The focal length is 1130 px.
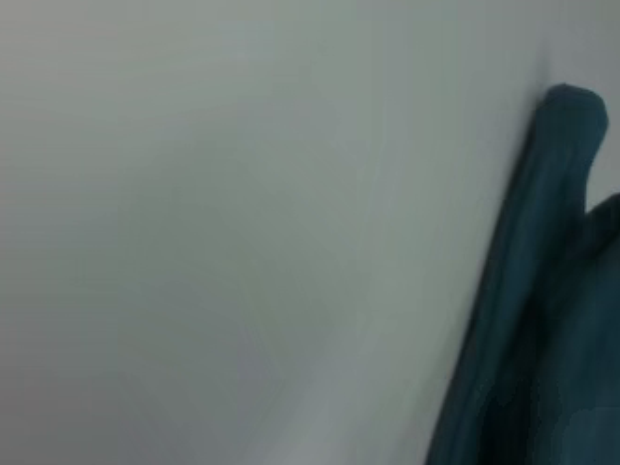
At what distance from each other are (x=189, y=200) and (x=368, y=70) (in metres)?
0.07

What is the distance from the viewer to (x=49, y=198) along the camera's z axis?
11.6 centimetres

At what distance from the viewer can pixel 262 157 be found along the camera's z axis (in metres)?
0.16

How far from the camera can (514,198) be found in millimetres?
291

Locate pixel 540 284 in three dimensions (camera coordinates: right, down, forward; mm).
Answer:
(57, 13, 287)

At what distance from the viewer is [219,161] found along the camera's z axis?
0.15 m

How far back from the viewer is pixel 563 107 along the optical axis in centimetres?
31.4

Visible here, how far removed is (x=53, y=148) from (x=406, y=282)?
11.5cm

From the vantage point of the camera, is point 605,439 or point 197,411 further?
point 605,439

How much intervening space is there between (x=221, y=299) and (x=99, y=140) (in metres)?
0.04

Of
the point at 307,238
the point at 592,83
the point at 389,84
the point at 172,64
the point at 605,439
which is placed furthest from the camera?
the point at 592,83

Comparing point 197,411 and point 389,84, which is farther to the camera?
point 389,84

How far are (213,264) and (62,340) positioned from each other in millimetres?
34

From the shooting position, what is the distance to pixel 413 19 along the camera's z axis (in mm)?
225

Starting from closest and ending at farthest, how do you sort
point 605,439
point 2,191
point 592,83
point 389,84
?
point 2,191
point 389,84
point 605,439
point 592,83

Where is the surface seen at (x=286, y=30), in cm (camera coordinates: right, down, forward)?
(-0.4, -3.0, 17.0)

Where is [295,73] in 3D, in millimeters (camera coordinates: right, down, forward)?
(-2, -24, 174)

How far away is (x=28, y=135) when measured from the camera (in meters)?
0.11

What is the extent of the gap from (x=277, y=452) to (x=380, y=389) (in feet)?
0.15

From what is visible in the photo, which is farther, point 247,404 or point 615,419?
point 615,419

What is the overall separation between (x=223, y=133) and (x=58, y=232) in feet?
0.13

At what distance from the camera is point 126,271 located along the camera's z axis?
0.426 feet

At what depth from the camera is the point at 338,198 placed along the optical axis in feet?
0.62
